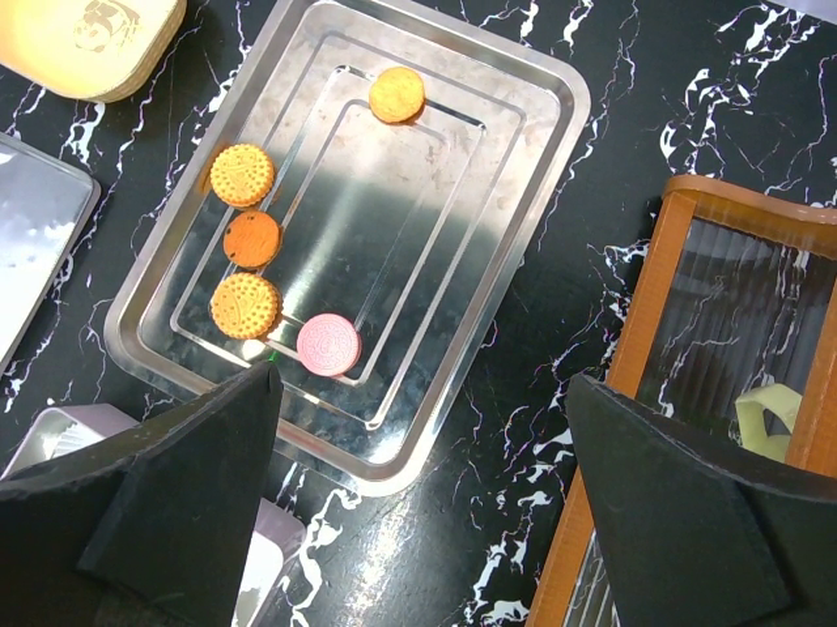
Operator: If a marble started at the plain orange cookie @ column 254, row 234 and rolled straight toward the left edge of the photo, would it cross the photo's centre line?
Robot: no
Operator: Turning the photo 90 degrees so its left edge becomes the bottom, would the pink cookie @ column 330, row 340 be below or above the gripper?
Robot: below
